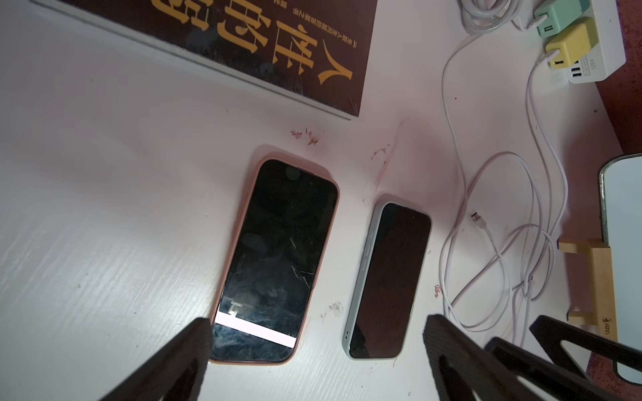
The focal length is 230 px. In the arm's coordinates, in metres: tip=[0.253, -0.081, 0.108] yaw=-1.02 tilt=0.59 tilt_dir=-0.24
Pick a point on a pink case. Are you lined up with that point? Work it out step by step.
Pink case: at (278, 260)
Where the gripper would land: (268, 259)
Gap right in the image ≈ 0.008 m
Gap up in the image ≈ -0.002 m
Image right, in the arm's axes = (cos(yaw), sin(yaw)) = (cos(-1.02), sin(-1.02)) = (0.523, -0.852)
Image up, in the arm's axes = (-sin(yaw), cos(yaw)) = (0.852, 0.523)
Move = gap right × image right + gap up × image up = 0.008 × (0.523, -0.852) + (-0.002) × (0.852, 0.523) = (0.002, -0.008) m
Goal = tip + move = (0.253, -0.081) + (0.002, -0.008) = (0.255, -0.089) m
Distance to move = √(0.002² + (-0.008)²) = 0.008 m
Lined up (within 0.02 m)? 0.008 < 0.02, so yes
